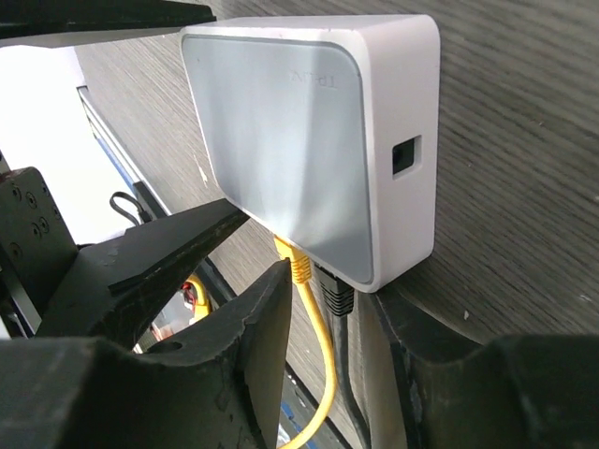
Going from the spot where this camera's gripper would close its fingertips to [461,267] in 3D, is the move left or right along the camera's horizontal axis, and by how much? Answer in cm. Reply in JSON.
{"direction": "right", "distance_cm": 3.7}

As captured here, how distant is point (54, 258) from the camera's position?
15.8 cm

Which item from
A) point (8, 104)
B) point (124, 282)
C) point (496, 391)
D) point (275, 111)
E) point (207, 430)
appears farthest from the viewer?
point (8, 104)

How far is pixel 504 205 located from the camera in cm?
9.0

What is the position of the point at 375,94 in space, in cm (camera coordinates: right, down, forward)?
(1.6, -2.6, 8.1)

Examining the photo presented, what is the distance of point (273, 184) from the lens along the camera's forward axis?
13.1 cm

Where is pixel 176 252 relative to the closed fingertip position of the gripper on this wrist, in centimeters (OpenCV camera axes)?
(-5.3, -0.7, 0.3)

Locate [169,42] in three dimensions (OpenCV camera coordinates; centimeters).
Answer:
(-6.9, -9.8, 22.2)

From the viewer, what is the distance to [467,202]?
3.88 inches

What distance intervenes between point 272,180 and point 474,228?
2.47 inches

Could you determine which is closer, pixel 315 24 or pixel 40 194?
pixel 315 24

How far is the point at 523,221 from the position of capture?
3.44 inches

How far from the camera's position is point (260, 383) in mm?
91

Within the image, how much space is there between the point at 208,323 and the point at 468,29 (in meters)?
0.084

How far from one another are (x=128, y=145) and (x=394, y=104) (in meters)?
0.411

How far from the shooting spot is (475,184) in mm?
94

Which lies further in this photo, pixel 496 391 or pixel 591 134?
pixel 591 134

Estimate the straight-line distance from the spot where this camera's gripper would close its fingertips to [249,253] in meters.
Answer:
0.115

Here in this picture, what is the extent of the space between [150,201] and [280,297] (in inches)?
13.59

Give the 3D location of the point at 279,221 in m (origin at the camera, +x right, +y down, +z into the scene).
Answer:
(-0.007, -0.001, 0.138)

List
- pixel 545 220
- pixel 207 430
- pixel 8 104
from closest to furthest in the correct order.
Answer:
pixel 207 430
pixel 545 220
pixel 8 104

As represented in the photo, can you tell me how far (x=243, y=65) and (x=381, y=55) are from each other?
5.0cm

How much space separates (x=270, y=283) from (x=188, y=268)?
0.051 m

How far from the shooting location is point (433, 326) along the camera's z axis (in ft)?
0.275

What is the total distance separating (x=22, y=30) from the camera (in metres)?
0.112

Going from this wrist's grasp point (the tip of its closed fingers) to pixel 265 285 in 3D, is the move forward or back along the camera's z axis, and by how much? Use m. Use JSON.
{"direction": "back", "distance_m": 0.032}

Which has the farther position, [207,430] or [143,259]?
[143,259]
